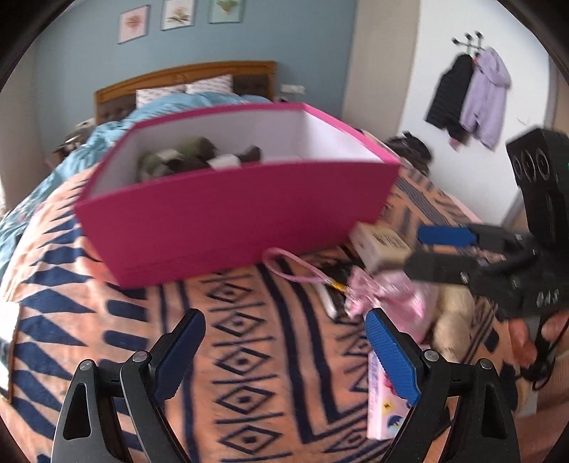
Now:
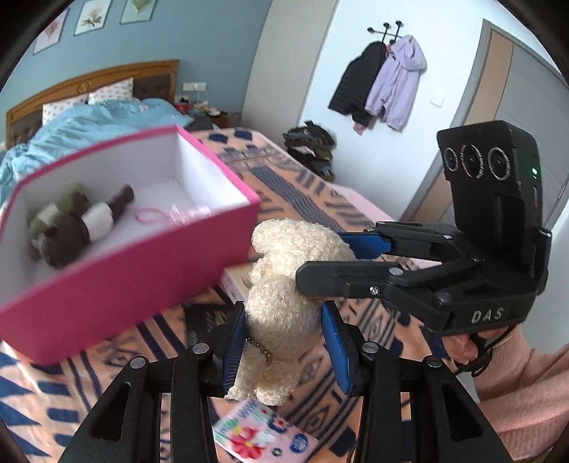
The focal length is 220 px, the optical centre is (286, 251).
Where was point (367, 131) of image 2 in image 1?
[462, 147]
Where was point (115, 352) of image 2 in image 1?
[223, 286]
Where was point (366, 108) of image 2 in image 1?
[461, 122]
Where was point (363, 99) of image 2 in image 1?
[457, 113]
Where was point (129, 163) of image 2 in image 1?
[255, 130]
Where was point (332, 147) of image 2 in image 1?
[430, 162]
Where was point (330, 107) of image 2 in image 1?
[426, 119]
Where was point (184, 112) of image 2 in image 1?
hidden
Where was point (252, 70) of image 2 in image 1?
[348, 78]
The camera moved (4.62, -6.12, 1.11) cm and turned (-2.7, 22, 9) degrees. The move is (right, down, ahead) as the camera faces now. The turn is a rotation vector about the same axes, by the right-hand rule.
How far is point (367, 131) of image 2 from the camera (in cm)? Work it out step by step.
Match in image 1: (462, 147)
Lens distortion: too large to triangulate
Depth ≈ 132.6 cm
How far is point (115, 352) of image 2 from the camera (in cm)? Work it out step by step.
Match in image 1: (223, 286)
Lens distortion: too large to triangulate
Depth ≈ 15.2 cm
